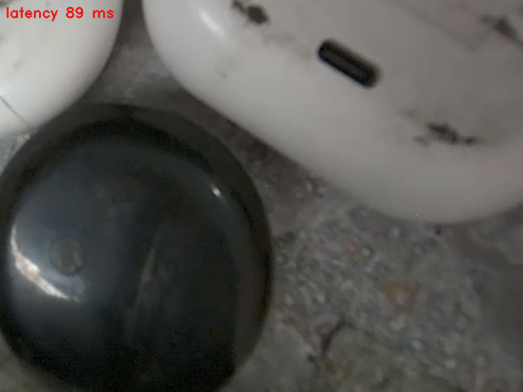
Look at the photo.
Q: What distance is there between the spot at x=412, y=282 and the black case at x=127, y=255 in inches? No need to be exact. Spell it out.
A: two inches
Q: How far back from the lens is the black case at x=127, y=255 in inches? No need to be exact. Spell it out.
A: three inches
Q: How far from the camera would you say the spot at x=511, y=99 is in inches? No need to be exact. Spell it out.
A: three inches
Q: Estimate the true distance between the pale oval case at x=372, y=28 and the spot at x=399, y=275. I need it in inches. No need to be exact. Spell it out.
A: two inches
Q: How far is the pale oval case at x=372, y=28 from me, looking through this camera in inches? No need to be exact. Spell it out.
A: three inches
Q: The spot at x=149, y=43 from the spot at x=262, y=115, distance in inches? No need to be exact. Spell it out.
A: one inch
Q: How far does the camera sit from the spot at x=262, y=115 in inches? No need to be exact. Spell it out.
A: three inches
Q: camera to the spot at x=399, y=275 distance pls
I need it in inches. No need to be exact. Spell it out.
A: four inches
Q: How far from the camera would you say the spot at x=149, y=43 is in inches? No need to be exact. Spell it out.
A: four inches
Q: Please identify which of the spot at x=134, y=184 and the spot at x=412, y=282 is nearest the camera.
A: the spot at x=134, y=184
